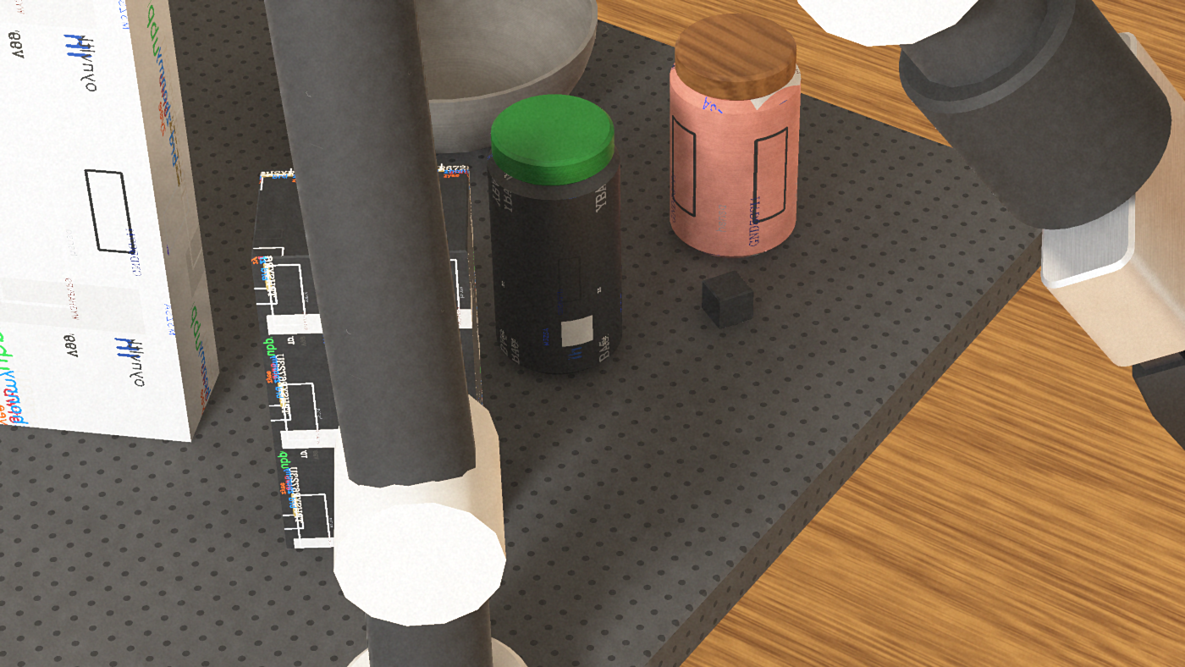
<question>is the camera less than 3.2 meters away from the block located at (727, 300)</question>
<answer>yes</answer>
<question>Given 0.93 meters, is the spot at (491, 228) nearer the camera than that?</question>
<answer>no</answer>
<question>Quick check: how far is the jar located at (734, 135) from the block located at (727, 300) (meters)?</question>
<answer>0.08 meters</answer>
<question>Let me know the depth of the jar located at (734, 135). I need it in meters.</question>
<answer>1.42 meters</answer>
<question>How far is the spot at (620, 294) located from the spot at (311, 96) (meters)?</question>
<answer>0.46 meters</answer>
